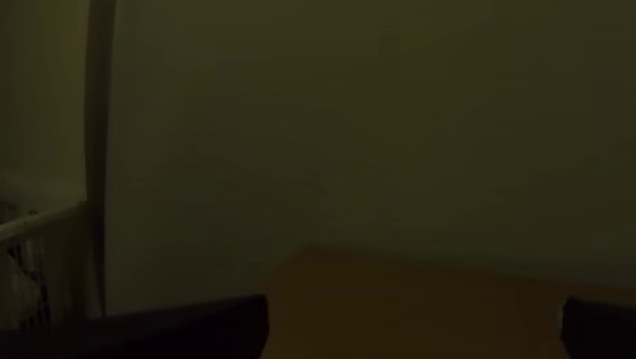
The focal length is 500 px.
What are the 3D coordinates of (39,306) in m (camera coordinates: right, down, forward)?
(-0.470, 0.202, 0.717)

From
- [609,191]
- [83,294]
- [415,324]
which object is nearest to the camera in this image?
[415,324]

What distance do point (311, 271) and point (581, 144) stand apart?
1.082 ft

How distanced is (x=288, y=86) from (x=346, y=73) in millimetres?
78

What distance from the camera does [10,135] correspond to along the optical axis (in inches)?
34.25

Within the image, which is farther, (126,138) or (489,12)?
(126,138)

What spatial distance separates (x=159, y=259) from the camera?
2.498 feet

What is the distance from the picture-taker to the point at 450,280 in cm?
47.1

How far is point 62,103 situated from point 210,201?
35.0 cm

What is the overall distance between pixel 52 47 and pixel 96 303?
1.510 ft

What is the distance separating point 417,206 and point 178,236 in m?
0.37

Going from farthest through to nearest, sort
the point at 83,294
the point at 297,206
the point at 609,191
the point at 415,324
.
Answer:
the point at 83,294
the point at 297,206
the point at 609,191
the point at 415,324

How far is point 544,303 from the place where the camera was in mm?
421

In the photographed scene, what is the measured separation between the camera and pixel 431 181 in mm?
577

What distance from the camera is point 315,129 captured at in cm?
62.0

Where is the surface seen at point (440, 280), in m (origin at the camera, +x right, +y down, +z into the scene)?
(0.118, 0.100, 0.476)

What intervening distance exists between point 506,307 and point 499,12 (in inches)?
12.84

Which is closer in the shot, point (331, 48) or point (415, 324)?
point (415, 324)

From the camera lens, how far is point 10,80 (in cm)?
84.6

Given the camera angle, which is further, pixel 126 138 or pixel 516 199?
pixel 126 138

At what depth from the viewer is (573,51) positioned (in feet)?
1.62

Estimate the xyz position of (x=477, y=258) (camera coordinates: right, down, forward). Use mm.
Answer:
(188, 95, 569)

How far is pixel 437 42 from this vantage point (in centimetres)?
54.9
